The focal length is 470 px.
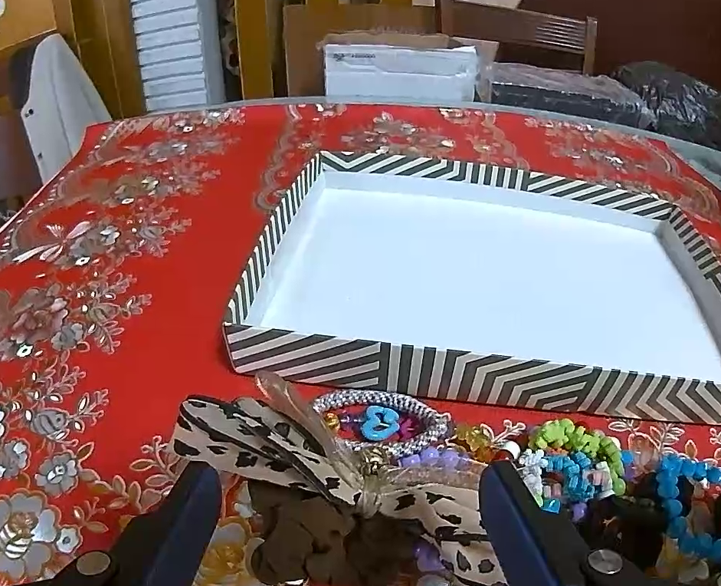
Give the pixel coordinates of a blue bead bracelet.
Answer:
(708,506)

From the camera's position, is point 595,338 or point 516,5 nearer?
point 595,338

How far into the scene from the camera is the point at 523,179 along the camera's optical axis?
37.8cm

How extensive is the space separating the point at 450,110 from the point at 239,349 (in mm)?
507

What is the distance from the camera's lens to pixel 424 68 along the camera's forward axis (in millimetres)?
721

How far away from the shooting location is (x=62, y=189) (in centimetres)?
46.5

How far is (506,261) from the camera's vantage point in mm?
332

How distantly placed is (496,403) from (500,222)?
19.0 centimetres

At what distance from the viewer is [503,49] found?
1.127 m

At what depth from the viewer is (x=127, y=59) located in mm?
1027

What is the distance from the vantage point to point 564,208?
1.266 feet

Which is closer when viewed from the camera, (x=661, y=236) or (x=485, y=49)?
(x=661, y=236)

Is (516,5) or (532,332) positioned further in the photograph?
(516,5)

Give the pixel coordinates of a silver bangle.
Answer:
(382, 418)

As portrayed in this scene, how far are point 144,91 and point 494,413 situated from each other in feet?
4.120

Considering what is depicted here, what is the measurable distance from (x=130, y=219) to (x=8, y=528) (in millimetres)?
293

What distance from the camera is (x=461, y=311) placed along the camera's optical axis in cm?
28.8

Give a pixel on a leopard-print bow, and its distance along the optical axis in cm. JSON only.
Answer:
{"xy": [321, 475], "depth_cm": 15.1}

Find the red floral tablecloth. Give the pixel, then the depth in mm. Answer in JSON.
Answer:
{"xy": [45, 368], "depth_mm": 248}

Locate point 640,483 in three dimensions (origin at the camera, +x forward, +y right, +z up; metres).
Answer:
(0.183, 0.135, -0.087)

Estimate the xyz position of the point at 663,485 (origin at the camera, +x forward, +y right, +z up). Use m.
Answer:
(0.171, 0.141, -0.084)
